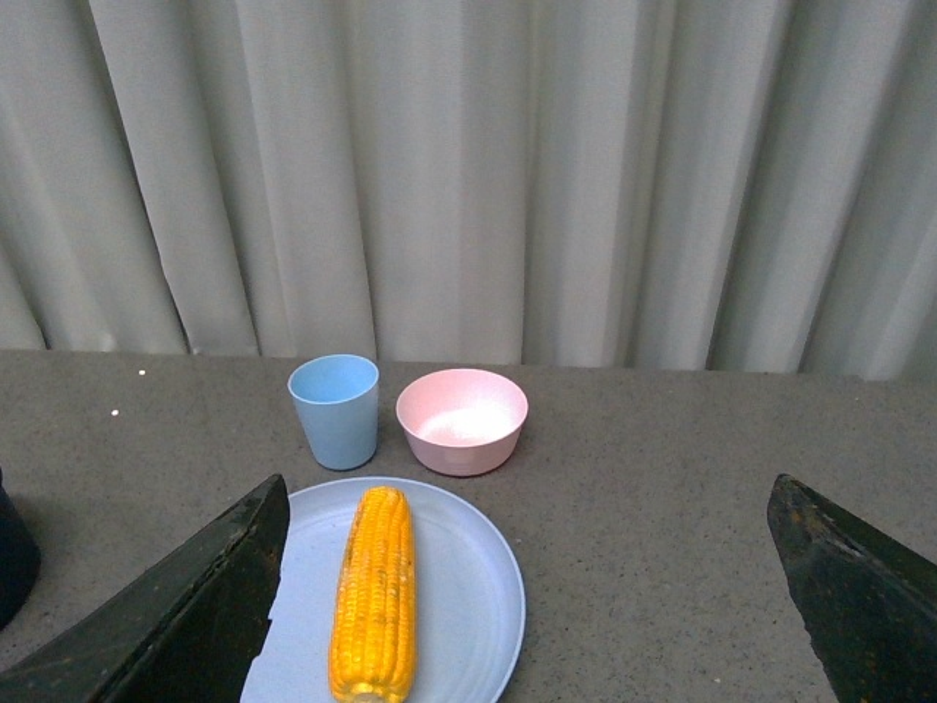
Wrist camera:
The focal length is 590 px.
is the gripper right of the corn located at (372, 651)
yep
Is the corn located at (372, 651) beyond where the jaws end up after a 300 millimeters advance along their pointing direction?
nope
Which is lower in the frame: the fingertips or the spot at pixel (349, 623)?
the spot at pixel (349, 623)
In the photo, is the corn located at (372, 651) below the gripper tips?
yep
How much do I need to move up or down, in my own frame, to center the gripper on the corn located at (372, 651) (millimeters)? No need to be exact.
233 down
